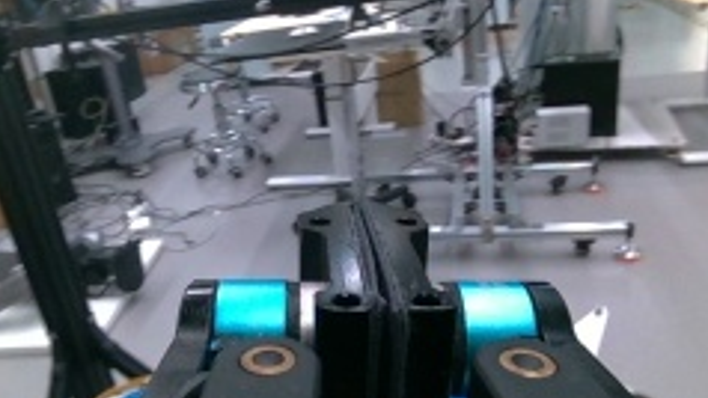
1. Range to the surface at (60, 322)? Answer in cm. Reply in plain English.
Measured from the camera, the surface at (60, 322) is 133.3cm away.
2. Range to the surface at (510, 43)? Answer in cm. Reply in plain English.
Measured from the camera, the surface at (510, 43) is 307.7cm away.
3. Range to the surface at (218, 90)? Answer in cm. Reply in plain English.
Measured from the camera, the surface at (218, 90) is 376.2cm away.
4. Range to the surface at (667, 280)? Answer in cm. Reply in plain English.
Measured from the camera, the surface at (667, 280) is 194.6cm away.
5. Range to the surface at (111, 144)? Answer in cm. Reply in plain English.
Measured from the camera, the surface at (111, 144) is 363.8cm away.
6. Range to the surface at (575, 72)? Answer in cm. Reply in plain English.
Measured from the camera, the surface at (575, 72) is 282.8cm away.
